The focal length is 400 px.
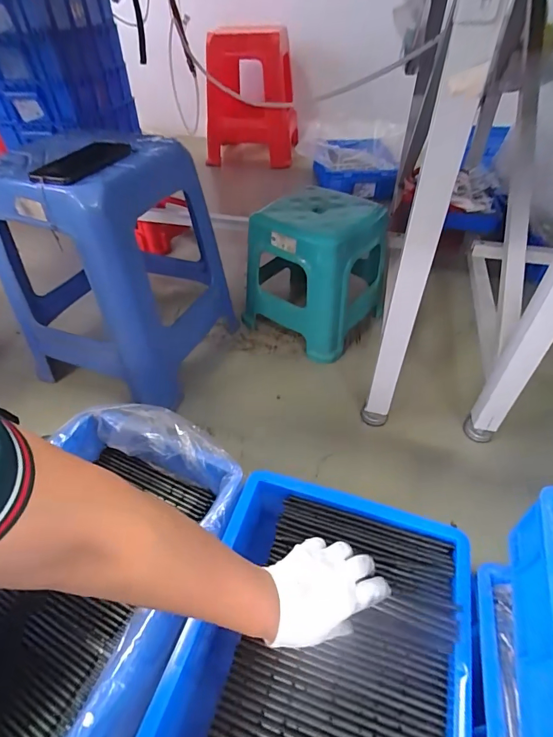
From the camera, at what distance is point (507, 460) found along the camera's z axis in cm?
72.2

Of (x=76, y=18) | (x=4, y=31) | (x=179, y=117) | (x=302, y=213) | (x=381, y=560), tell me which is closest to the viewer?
(x=381, y=560)

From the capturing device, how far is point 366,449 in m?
0.771

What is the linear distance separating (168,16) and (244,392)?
157.7 cm

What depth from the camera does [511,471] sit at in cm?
71.2

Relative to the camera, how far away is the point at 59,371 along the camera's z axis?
0.877m

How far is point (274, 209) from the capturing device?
834 millimetres

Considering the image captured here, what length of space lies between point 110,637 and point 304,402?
498 millimetres

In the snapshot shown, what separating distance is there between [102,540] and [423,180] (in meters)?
0.484

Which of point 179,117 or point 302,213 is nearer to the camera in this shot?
point 302,213

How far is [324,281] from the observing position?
2.640 ft

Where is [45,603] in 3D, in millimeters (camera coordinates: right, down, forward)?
(-321, 326, 551)

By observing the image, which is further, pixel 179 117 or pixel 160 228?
pixel 179 117

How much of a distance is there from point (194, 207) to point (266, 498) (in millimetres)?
551

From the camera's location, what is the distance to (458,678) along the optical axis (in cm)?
42.5

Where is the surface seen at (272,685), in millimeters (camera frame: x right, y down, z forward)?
(-4, 340, 424)

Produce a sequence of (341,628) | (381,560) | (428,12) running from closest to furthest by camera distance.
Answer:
(341,628) < (381,560) < (428,12)

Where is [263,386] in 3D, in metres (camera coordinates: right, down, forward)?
(-0.028, 0.039, 0.856)

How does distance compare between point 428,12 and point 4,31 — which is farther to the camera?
point 4,31

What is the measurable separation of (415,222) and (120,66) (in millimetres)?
1446

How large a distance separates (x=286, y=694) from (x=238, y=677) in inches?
2.11

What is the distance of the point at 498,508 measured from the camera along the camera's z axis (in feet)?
2.303

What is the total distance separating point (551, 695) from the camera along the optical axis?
1.251 ft
